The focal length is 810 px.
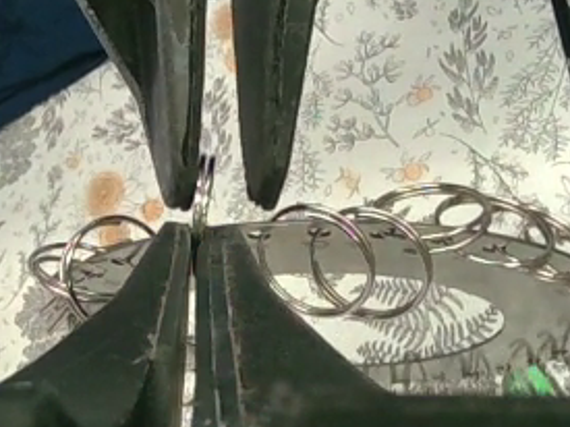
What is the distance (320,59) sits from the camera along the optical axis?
2.022 feet

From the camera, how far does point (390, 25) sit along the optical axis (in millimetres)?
597

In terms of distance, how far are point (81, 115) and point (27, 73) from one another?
74 mm

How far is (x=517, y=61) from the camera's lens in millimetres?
546

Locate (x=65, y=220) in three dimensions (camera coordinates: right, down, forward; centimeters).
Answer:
(-18.6, 0.6, 67.1)

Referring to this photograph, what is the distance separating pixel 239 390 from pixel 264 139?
0.073 metres

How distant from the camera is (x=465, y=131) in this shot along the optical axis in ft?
1.788

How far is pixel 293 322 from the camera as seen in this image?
98 millimetres

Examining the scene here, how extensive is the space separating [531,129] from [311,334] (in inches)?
18.22

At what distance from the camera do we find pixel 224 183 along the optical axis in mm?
612

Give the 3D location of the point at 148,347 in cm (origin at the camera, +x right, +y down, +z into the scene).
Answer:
(-1.5, 1.4, 8.8)

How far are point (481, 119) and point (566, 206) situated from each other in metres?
0.082

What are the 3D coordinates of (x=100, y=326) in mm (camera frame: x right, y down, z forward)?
(-22, 13, 94)

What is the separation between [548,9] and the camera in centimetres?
54.9

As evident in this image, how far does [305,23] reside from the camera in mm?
141

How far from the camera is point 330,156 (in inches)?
22.92
